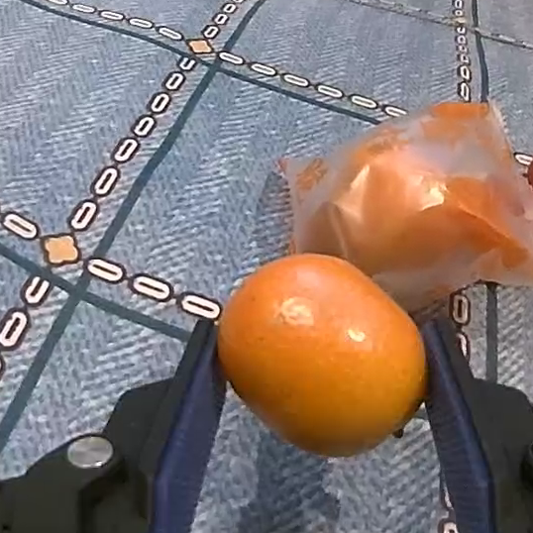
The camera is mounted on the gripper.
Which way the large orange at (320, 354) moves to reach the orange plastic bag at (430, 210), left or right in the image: right.
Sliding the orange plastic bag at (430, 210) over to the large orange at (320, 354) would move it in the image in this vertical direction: down.
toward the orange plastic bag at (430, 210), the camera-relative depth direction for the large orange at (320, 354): farther
